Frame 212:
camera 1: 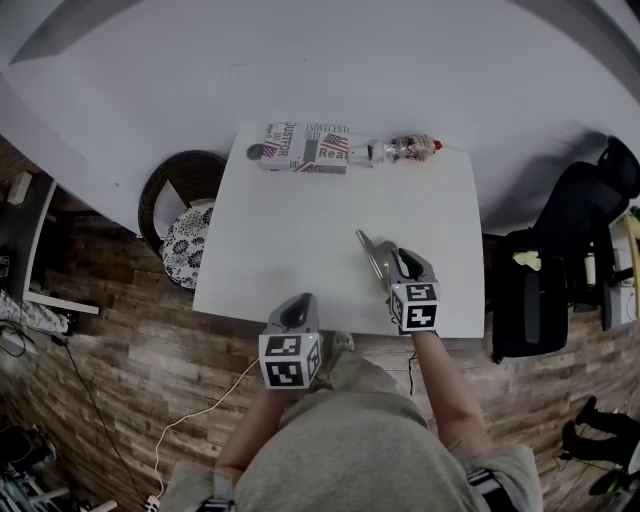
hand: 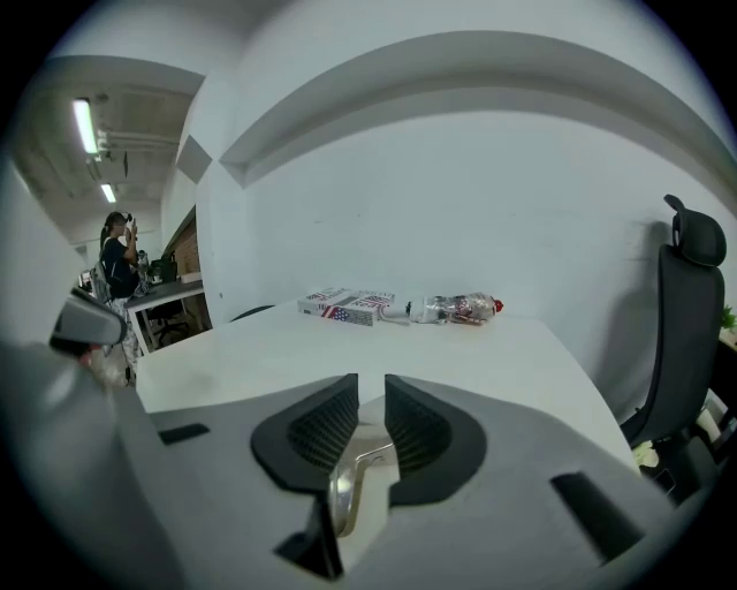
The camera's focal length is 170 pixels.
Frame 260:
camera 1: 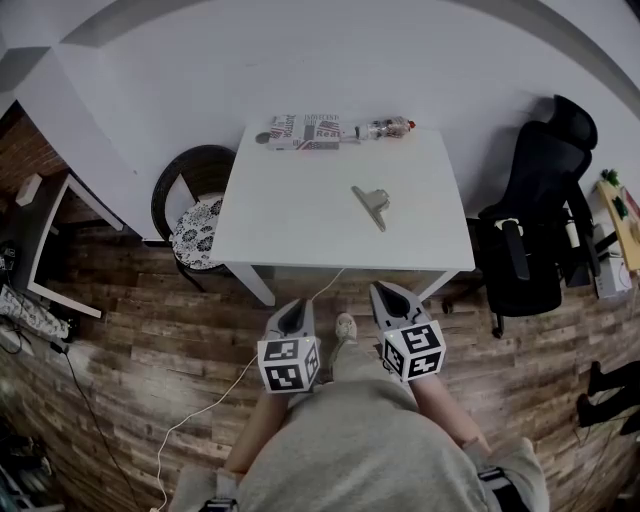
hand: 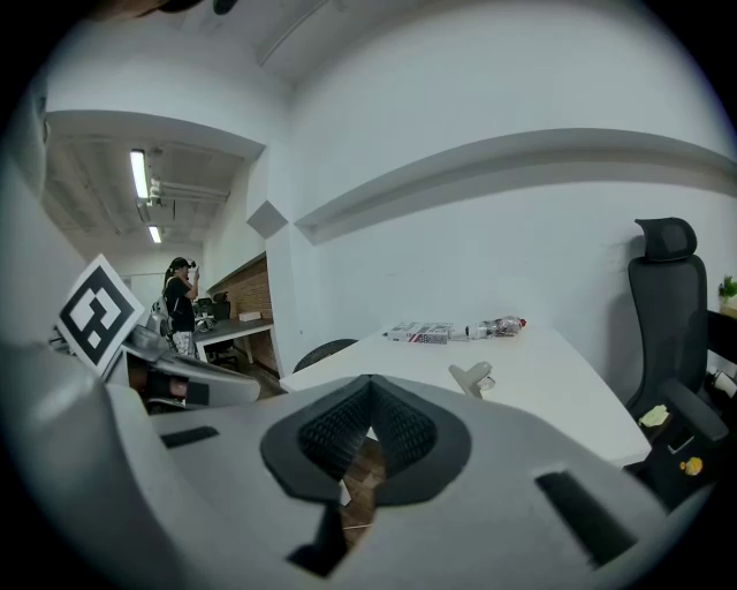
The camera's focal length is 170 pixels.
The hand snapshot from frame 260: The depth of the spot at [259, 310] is 1991 millimetres.
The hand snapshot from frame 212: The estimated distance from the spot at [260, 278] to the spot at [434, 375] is 951 millimetres.
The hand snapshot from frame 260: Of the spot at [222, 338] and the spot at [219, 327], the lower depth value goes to the spot at [222, 338].
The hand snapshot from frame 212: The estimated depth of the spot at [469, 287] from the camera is 435 millimetres.
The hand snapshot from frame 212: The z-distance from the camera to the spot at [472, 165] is 350 millimetres.
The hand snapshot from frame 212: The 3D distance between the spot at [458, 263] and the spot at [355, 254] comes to 321 millimetres.
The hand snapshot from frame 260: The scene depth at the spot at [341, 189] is 819 millimetres.
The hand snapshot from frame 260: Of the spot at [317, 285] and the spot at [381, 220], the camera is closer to the spot at [381, 220].
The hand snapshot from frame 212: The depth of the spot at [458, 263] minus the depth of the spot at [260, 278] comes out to -426 millimetres.
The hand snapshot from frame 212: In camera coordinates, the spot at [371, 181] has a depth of 481 millimetres.
